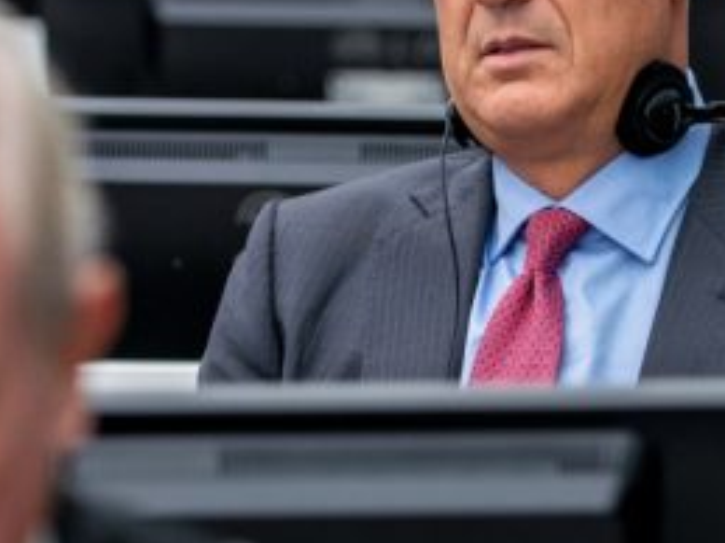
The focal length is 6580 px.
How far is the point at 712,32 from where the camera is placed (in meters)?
6.74

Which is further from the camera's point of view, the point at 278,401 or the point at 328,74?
the point at 328,74

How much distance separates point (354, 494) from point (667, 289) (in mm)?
1649

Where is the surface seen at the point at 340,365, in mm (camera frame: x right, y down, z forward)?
(-15, 65, 4541)

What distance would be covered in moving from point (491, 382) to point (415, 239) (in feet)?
0.70

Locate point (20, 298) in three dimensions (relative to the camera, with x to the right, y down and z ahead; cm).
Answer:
(-12, 1, 230)

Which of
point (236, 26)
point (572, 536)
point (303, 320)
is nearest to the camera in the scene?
point (572, 536)

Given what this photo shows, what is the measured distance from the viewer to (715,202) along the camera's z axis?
15.0 feet

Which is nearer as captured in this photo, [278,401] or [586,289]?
[278,401]

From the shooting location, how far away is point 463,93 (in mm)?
4760

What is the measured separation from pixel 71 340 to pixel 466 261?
224cm

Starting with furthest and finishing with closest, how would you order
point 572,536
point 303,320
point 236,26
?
point 236,26
point 303,320
point 572,536

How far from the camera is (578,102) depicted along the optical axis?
4.70 meters

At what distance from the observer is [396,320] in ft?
15.0

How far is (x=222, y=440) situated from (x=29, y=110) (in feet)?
1.93

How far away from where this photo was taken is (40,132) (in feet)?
7.66

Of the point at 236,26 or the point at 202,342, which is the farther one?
the point at 236,26

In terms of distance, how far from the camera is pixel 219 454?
2899 mm

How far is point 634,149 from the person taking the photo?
4693mm

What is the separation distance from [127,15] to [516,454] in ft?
13.4

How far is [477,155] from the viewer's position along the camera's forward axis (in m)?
4.89

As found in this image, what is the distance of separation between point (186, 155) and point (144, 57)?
1718 millimetres

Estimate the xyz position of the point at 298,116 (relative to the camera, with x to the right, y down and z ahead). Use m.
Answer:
(-0.05, -0.13, 5.33)
